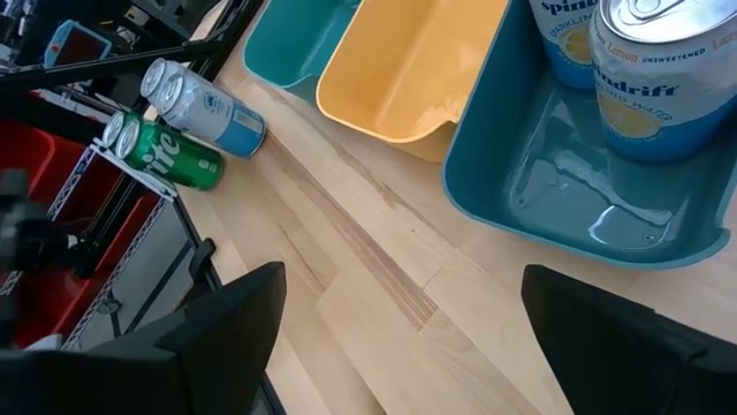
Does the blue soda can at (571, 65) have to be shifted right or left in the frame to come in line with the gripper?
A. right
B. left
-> B
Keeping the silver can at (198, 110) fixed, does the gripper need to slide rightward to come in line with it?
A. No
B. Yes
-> A
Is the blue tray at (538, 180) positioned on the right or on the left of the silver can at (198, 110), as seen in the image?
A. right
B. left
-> A
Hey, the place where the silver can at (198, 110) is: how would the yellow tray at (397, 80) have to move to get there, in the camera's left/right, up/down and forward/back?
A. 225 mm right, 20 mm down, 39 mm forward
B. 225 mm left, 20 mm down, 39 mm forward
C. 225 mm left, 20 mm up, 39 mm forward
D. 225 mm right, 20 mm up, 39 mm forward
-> B
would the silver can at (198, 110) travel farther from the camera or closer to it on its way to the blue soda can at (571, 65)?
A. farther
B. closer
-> B
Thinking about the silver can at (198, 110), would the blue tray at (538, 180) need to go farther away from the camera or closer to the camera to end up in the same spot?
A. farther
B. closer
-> A
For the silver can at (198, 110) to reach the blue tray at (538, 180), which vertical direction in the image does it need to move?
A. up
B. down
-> B
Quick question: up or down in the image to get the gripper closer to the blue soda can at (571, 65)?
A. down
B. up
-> B
